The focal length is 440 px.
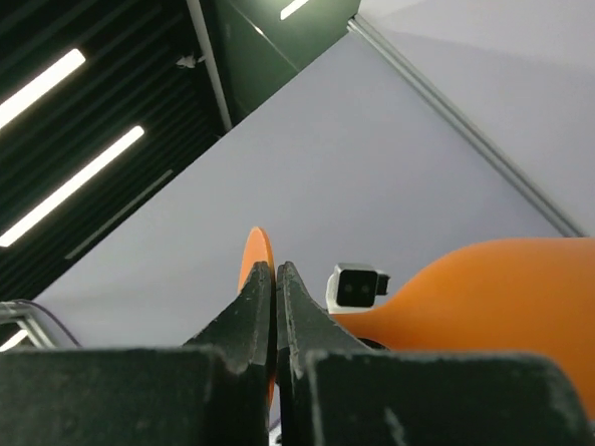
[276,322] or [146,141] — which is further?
[146,141]

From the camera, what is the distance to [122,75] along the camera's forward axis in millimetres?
2286

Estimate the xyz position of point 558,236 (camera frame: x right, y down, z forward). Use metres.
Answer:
(0.585, 0.029, 0.994)

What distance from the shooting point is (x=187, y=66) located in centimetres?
255.2

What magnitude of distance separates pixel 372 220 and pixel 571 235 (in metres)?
0.436

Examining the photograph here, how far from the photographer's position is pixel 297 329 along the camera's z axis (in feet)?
0.284

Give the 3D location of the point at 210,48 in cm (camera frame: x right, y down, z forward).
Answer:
(-50.1, -99.9, 244.8)

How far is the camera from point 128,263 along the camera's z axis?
956 mm

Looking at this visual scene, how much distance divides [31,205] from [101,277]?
2009 millimetres

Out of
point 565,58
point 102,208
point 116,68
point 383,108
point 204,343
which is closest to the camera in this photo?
point 204,343

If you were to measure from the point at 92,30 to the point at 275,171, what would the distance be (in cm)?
146.6

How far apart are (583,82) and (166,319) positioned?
2.950 ft

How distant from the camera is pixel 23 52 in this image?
1725 millimetres

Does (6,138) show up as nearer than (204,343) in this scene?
No

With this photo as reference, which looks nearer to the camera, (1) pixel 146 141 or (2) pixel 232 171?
(2) pixel 232 171

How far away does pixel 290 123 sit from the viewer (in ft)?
3.331

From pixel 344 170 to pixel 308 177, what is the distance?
0.085 meters

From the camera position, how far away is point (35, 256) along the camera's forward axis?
9.965 ft

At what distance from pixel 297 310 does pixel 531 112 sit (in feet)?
2.963

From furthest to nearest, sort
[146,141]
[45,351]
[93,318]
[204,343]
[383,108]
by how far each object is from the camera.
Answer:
[146,141], [383,108], [93,318], [204,343], [45,351]

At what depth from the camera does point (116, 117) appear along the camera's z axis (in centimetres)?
251.9

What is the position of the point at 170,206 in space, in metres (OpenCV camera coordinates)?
(-0.292, -0.037, 0.978)

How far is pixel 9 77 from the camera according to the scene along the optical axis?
1.791 meters
